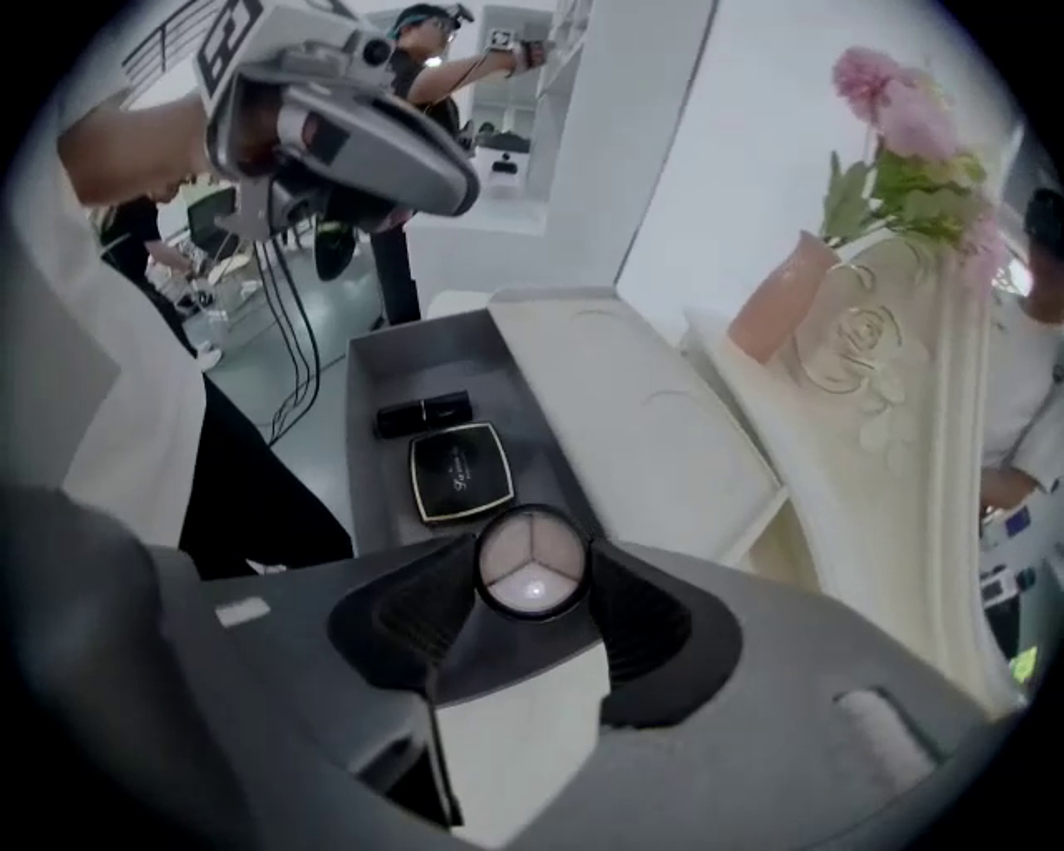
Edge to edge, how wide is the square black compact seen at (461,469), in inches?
2.6 in
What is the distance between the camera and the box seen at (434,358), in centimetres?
It's 22.2 cm away.
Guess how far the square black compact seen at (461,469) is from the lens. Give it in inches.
About 6.4 in.
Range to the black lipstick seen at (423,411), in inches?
That's 7.3 in.
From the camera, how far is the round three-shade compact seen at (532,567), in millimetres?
The round three-shade compact seen at (532,567) sits about 91 mm away.
